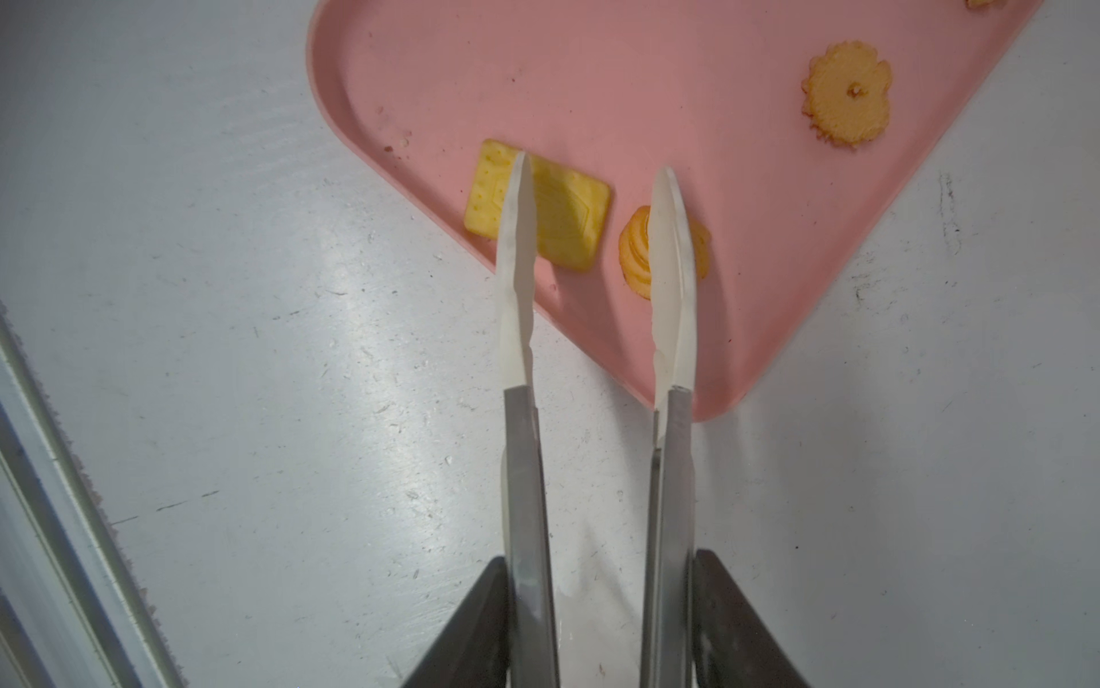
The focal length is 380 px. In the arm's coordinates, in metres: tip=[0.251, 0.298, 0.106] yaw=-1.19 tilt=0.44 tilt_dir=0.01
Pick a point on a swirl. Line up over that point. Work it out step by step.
Swirl: pixel (633, 249)
Spot straight below the gripper: (553, 461)
Error right in the image: about 0.032 m
Error up in the image: about 0.091 m
Image right, in the arm's axes = (cos(yaw), sin(yaw)) = (cos(-1.19), sin(-1.19)) = (0.372, -0.928)
Image up, in the arm's axes = (-sin(yaw), cos(yaw)) = (0.928, 0.372)
Move = error right * image right + error up * image up = 0.032 * (0.372, -0.928) + 0.091 * (0.928, 0.372) = (0.096, 0.004) m
Target = tip + move = (0.251, 0.298) + (0.096, 0.004) = (0.347, 0.302) m
Distance to move = sqrt(0.096^2 + 0.004^2) = 0.096 m
Already lined up (within 0.02 m)? 0.096 >= 0.02, so no
